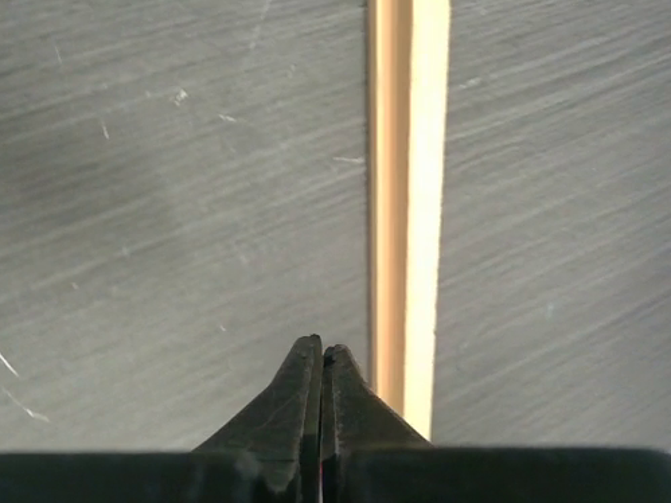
Find the distance between point (222,85) and the camera.
(a) 193 millimetres
(b) 122 millimetres
a
Nearer to camera: point (539,206), or point (178,93)?
(a) point (178,93)
(b) point (539,206)
a
Is it the case that point (299,396) lies farther from the camera than point (510,279)?
(a) Yes
(b) No
b
Give me the range from the camera to point (6,310).
(a) 187 millimetres
(b) 276 millimetres
a
What's the z-distance of point (182,51) from the camera?
(a) 185 millimetres
(b) 102 millimetres
a
